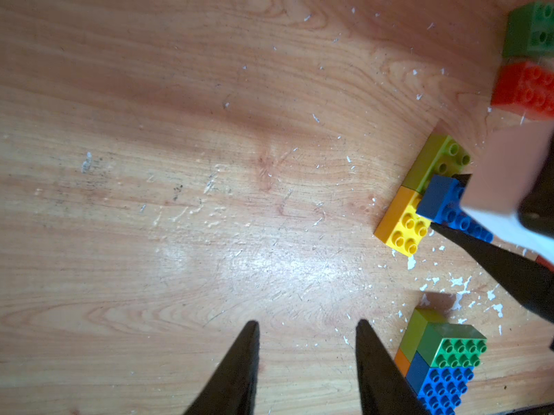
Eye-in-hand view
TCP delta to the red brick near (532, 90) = Right 190 mm / up 78 mm / forward 151 mm.
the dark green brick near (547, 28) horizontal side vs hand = Right.
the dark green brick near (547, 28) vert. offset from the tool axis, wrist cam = Up 119 mm.
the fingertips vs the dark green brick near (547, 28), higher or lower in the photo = Lower.
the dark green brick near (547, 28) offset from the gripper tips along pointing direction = 159 mm.
